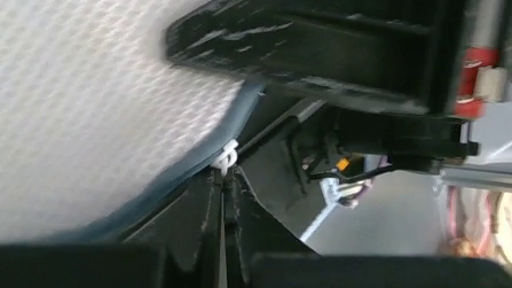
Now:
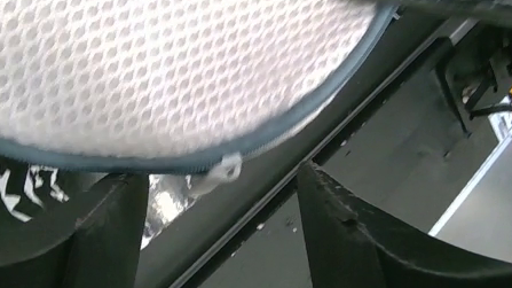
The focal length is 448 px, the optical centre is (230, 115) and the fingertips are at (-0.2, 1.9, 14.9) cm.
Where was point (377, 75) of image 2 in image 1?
[242, 137]
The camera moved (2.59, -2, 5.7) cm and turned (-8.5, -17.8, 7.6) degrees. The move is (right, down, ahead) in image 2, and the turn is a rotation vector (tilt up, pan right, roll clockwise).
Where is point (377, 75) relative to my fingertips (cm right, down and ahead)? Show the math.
Match in image 1: (242, 137)
Lens distortion: small
With the camera's turn undone = (242, 137) rotated by (8.5, 17.8, -7.6) degrees = (386, 58)
Shift in y = 58 − 75 = -17 px
Pixels from centre = 58 − 115 = -57 px
Depth = (focal length × move down − pixels from centre × move ahead) ÷ shift = (448 × (-2) − (-57) × 5.7) ÷ (-17) = (-896 − (-324.9)) ÷ (-17) = -571.1 ÷ (-17) = 33.6 cm
Right of the camera = (x − centre x) × depth ÷ focal length = (377 − 230) × 33.6 ÷ 448 = 11.0 cm
Down from the camera = (y − centre y) × depth ÷ focal length = (75 − 115) × 33.6 ÷ 448 = -3.0 cm
From the fingertips = (right, down, depth) − fingertips = (11.0, -3.0, 33.6) − (-0.2, 1.9, 14.9) = (11.2, -4.9, 18.7) cm
Would the fingertips close on that exact spot? no
